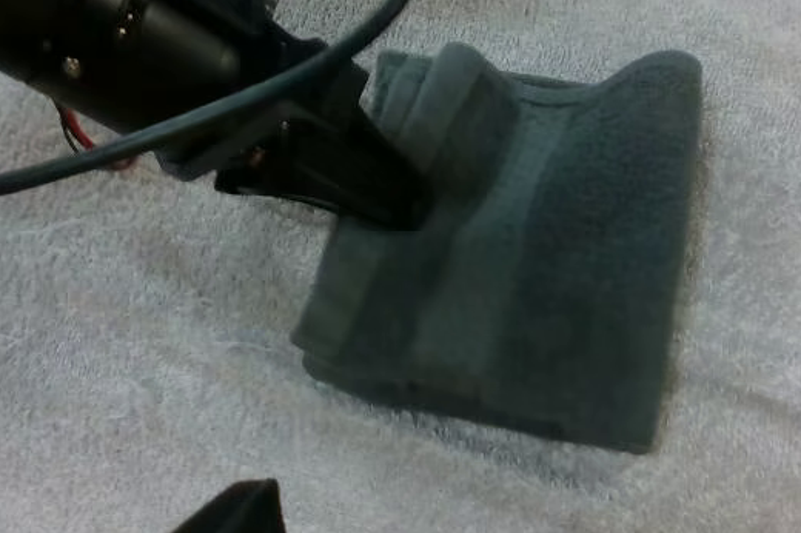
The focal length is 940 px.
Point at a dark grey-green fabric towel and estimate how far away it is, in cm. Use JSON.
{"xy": [515, 313], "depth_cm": 36.8}
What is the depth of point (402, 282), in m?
0.377
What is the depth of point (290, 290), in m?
0.392
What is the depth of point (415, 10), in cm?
42.6
